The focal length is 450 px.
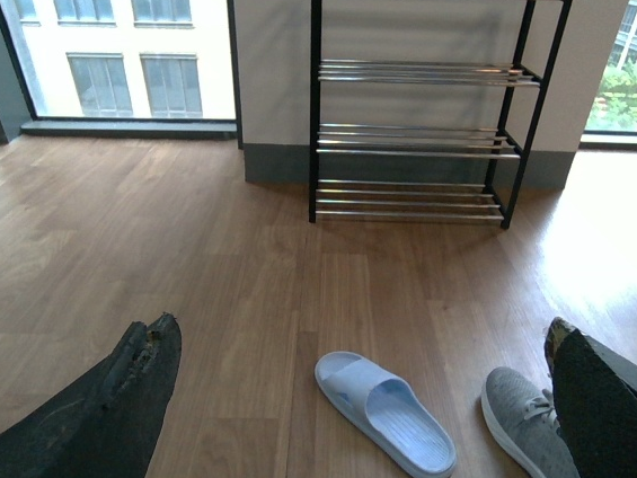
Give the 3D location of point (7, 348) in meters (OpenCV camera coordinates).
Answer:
(-0.535, 0.189, 0.768)

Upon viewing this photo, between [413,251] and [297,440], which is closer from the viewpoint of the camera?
[297,440]

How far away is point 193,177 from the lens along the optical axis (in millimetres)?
1331

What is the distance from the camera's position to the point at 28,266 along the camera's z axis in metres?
0.960

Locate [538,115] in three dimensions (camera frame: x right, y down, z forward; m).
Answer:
(0.472, -0.265, 0.958)

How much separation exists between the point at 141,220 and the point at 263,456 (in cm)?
71.5

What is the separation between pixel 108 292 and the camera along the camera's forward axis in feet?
2.924

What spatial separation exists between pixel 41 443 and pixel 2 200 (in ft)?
4.625

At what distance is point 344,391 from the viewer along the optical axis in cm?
65.2

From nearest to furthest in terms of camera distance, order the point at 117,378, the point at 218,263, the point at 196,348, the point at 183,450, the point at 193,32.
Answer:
the point at 117,378 < the point at 183,450 < the point at 196,348 < the point at 218,263 < the point at 193,32

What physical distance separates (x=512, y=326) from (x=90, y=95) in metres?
1.796

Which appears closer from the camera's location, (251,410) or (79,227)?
(251,410)

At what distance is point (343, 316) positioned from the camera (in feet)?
2.756

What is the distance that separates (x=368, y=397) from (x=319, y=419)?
8.3 cm

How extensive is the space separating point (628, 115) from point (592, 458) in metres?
2.029

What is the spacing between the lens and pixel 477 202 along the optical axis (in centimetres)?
119.9

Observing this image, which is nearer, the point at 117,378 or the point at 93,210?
the point at 117,378

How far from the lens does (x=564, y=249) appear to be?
1023 millimetres

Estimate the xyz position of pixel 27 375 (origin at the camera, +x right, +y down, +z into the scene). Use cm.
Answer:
(-46.9, 22.1, 72.0)

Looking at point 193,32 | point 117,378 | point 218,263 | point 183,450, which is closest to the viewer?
point 117,378

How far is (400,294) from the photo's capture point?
2.927 ft

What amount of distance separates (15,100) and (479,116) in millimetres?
1565

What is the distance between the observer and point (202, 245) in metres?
1.033
